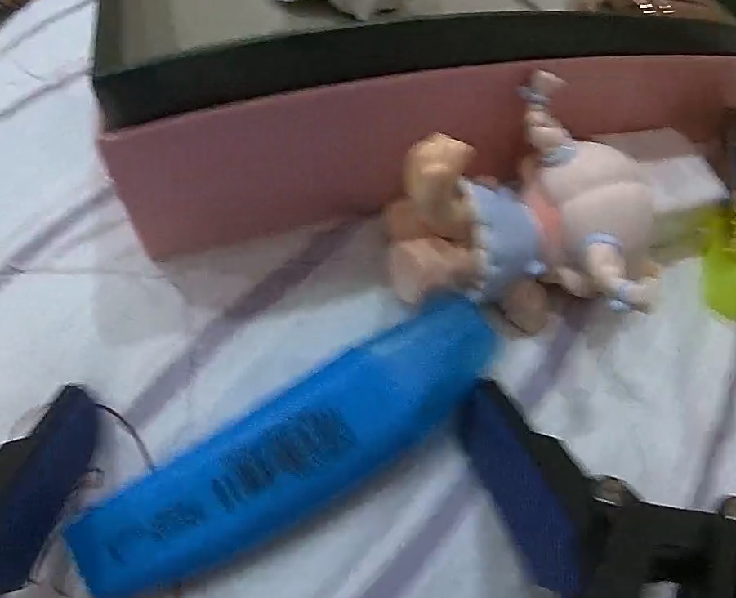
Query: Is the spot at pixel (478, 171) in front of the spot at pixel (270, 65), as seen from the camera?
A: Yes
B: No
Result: B
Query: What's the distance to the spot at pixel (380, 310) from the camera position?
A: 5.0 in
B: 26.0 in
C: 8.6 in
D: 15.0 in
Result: A
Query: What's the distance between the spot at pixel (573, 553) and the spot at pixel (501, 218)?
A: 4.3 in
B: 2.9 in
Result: B
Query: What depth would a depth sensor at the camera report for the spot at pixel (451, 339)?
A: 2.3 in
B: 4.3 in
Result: B
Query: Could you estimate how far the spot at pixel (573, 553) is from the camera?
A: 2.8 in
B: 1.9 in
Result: A
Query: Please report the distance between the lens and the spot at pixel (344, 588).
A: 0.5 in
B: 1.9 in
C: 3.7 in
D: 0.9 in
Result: C
